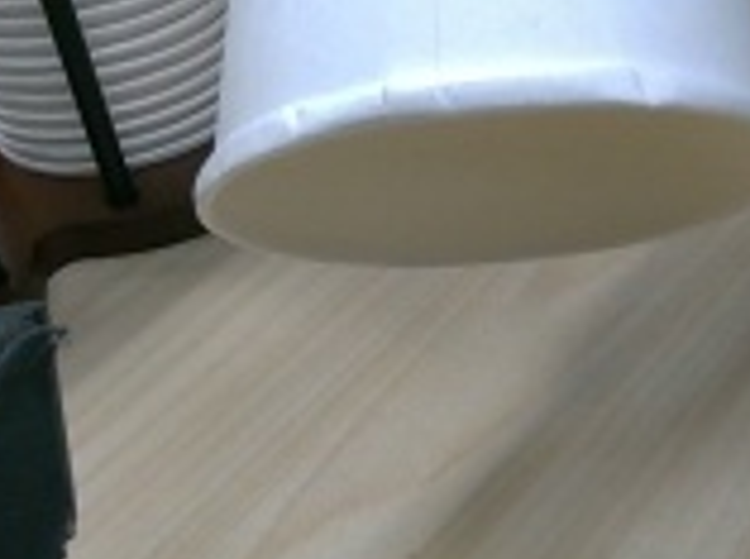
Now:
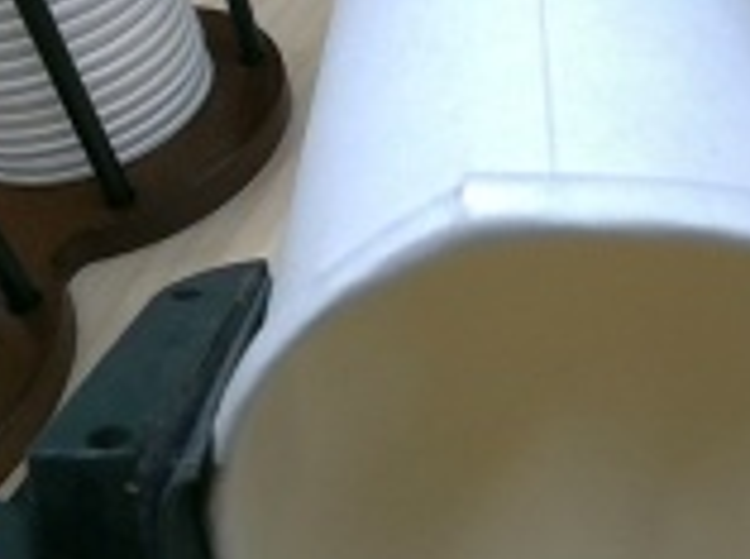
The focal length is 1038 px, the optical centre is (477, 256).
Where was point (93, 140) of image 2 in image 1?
[99, 133]
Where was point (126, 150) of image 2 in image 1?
[141, 153]
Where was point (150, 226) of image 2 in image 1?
[146, 233]
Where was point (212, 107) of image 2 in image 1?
hidden
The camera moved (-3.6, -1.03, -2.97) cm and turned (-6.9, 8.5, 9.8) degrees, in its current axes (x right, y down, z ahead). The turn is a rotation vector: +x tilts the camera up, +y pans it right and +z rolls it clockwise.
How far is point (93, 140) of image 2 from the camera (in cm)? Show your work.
Match in image 1: (99, 133)
Lens distortion: small
Corrected for the turn = (99, 133) rotated by (6.9, -8.5, -9.8) degrees = (-124, 78)
Disparity in x = -124 - 93 = -217 px
Pixels from centre = -124 - 477 = -601 px
Depth = (focal length · move right - pixels from centre · move ahead) / disparity = (1038 · (-3.6) - (-601) · (-2.97)) / (-217) = (-3736.8 - 1784.97) / (-217) = -5521.77 / (-217) = 25.4 cm
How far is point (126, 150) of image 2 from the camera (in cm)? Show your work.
Match in image 1: (141, 153)
Lens distortion: small
Corrected for the turn = (141, 153) rotated by (6.9, -8.5, -9.8) degrees = (-71, 92)
Disparity in x = -71 - 126 = -197 px
Pixels from centre = -71 - 477 = -548 px
Depth = (focal length · move right - pixels from centre · move ahead) / disparity = (1038 · (-3.6) - (-548) · (-2.97)) / (-197) = (-3736.8 - 1627.56) / (-197) = -5364.36 / (-197) = 27.2 cm
